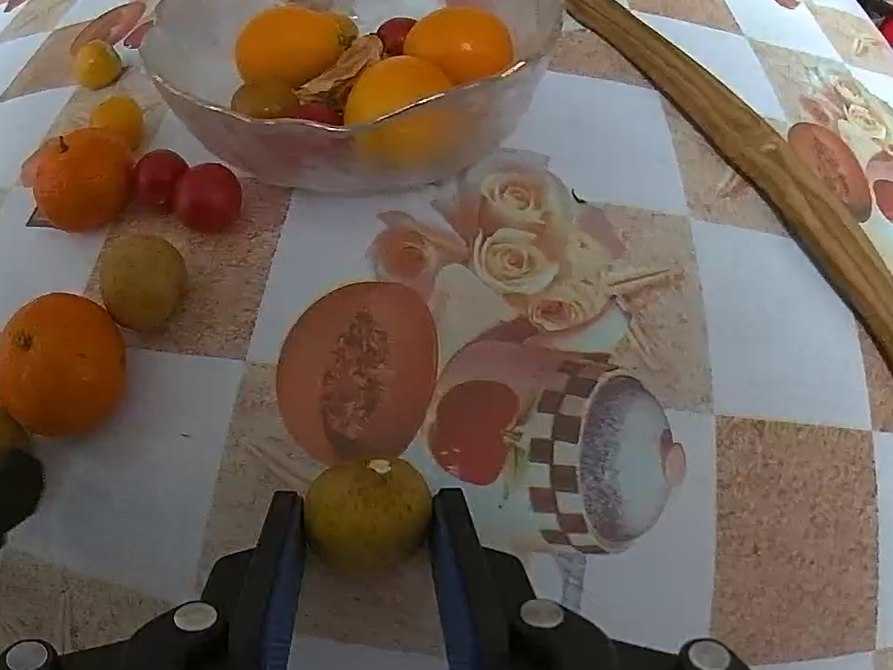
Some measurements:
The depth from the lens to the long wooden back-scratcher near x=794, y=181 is 14.5 centimetres.
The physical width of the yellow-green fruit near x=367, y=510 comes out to 2.4 centimetres.
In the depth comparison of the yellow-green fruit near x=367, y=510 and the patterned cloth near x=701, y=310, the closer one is the yellow-green fruit.
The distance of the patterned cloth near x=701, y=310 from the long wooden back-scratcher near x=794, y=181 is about 6.9 centimetres.
